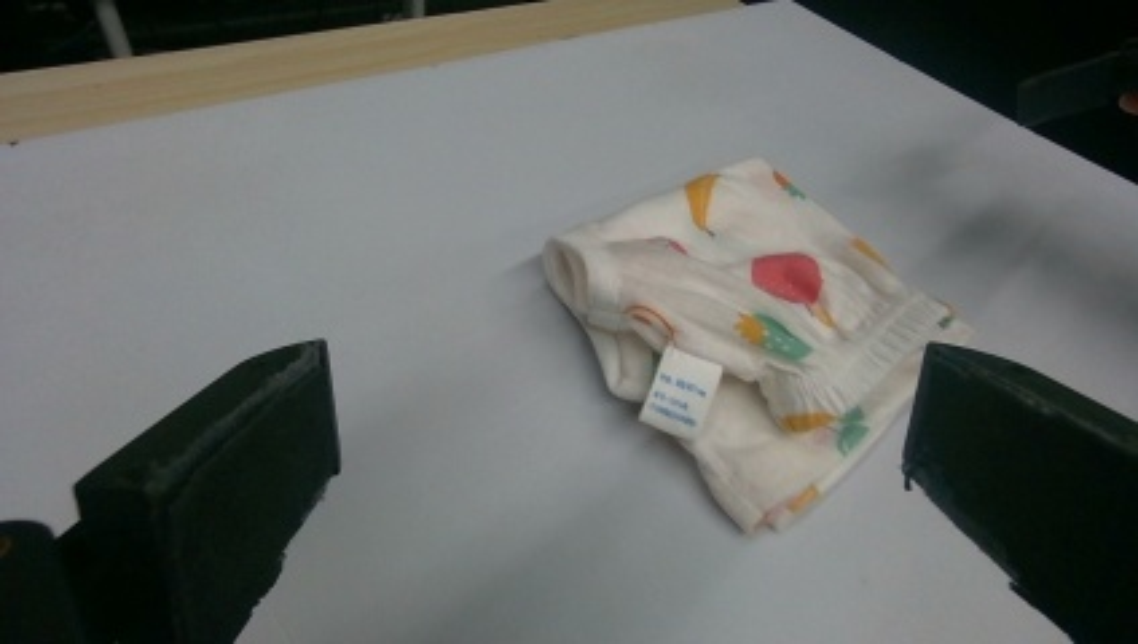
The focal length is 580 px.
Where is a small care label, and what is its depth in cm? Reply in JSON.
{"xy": [677, 403], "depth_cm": 19.1}
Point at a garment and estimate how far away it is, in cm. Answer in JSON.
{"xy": [726, 275], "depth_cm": 21.1}
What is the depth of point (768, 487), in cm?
18.9
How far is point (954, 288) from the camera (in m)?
0.295
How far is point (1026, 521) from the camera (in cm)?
6.8
